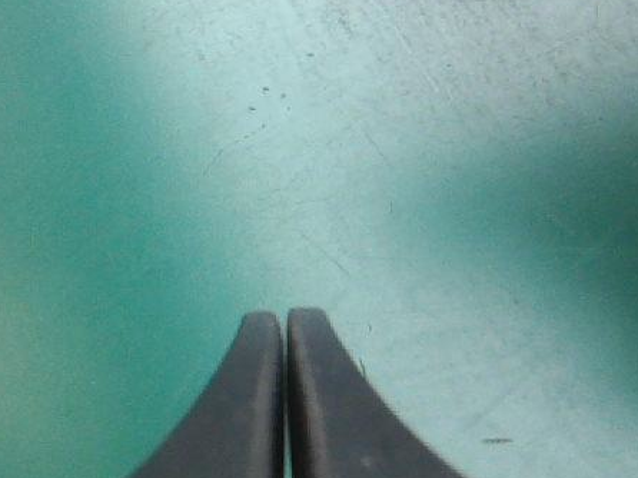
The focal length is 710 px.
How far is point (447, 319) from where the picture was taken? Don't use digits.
Twenty-eight centimetres

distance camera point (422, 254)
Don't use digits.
Twenty-nine centimetres

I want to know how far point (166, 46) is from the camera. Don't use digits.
Thirty-seven centimetres

